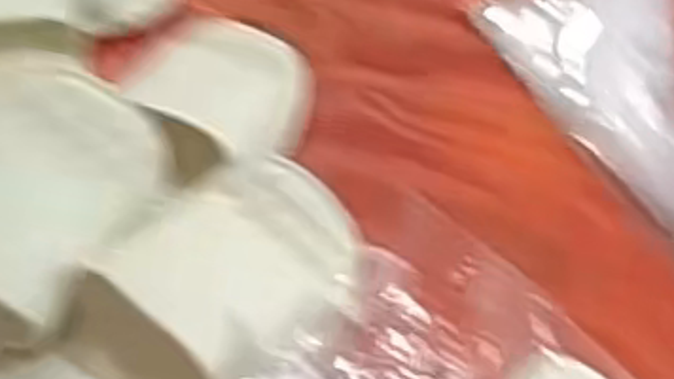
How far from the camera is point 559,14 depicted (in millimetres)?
718

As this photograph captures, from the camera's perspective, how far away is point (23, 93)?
636mm

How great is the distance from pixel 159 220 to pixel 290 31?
21.1cm

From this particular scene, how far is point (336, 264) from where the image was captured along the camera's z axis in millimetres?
633

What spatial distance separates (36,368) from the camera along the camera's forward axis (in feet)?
1.959

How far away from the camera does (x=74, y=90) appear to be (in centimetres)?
64.4

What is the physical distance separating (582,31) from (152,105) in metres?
0.274

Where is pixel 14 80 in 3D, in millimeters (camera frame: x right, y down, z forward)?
(-176, -59, 635)

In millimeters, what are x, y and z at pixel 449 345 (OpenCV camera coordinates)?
(50, 70, 498)

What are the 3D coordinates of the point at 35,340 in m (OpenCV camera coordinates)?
(-0.157, 0.079, 0.599)

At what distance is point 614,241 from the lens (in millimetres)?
668

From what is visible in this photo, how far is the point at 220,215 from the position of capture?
2.081 ft

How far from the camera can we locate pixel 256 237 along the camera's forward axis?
632 millimetres

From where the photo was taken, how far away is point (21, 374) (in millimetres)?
597
